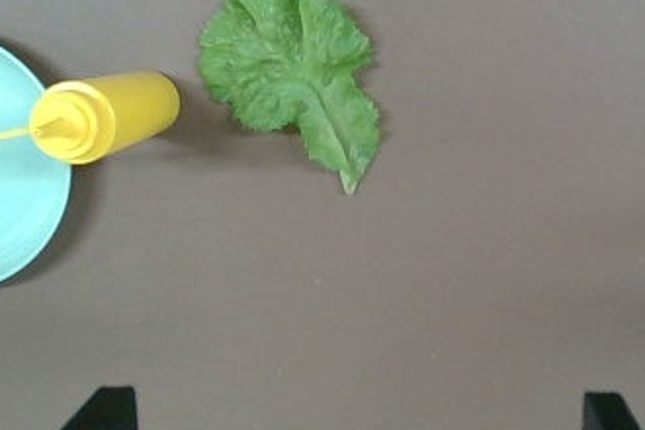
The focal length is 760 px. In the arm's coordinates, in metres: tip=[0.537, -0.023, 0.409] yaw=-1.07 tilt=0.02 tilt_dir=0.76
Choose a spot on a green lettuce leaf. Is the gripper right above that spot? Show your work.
Green lettuce leaf: pixel (284, 47)
Going straight down, the gripper lands at: (400, 160)
Gap right in the picture ~ -0.083 m
Gap up in the picture ~ 0.085 m
Picture right, in the arm's axes = (cos(yaw), sin(yaw)) = (cos(-1.07), sin(-1.07)) = (0.480, -0.877)
Picture up, in the arm's axes = (-sin(yaw), cos(yaw)) = (0.877, 0.480)
Move = gap right * picture right + gap up * picture up = -0.083 * (0.480, -0.877) + 0.085 * (0.877, 0.480) = (0.035, 0.114) m
Goal = tip + move = (0.537, -0.023) + (0.035, 0.114) = (0.572, 0.091) m
Length of the move = sqrt(0.035**2 + 0.114**2) = 0.119 m
Lined up (within 0.02 m)? 0.119 >= 0.02, so no
